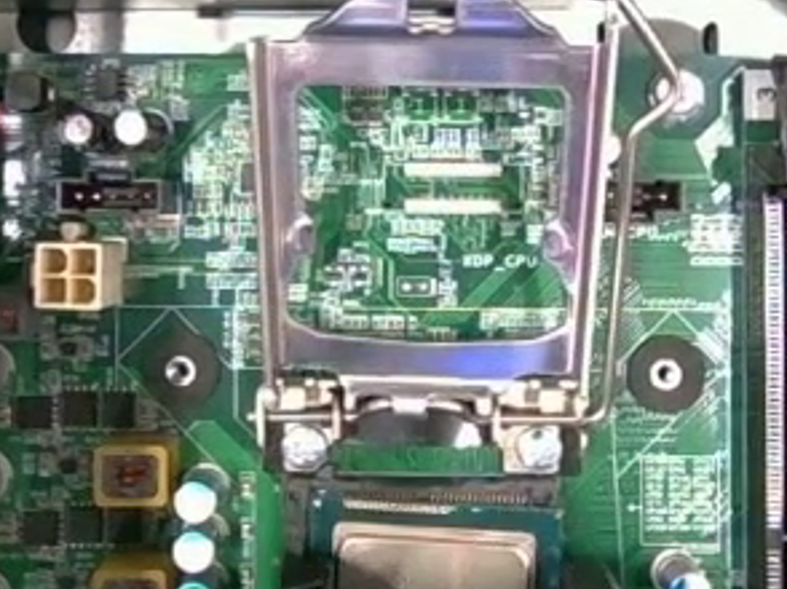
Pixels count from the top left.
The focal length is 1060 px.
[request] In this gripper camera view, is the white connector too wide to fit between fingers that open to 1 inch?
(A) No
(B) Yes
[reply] (A)
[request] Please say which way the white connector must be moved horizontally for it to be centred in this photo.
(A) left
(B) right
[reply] (B)
